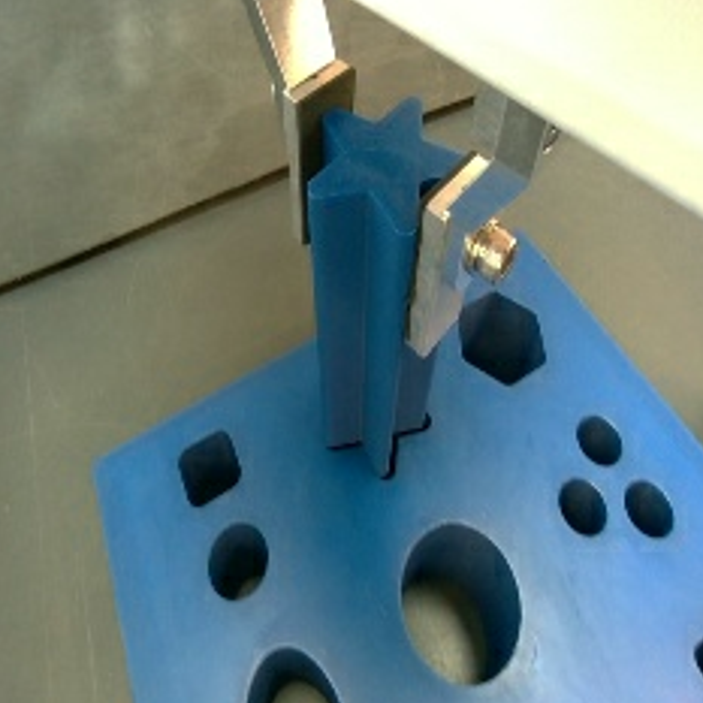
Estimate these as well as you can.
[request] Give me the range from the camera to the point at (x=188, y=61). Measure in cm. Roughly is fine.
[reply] 32 centimetres.
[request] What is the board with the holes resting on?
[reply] It is resting on a dull grey, flat surface.
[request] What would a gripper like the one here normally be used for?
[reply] It is normally used for grasping and moving objects.
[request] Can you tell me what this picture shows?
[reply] A metal gripper holds a blue star-shaped peg at a matching hole in a blue board that has other holes of various shapes, all on a dull grey surface.
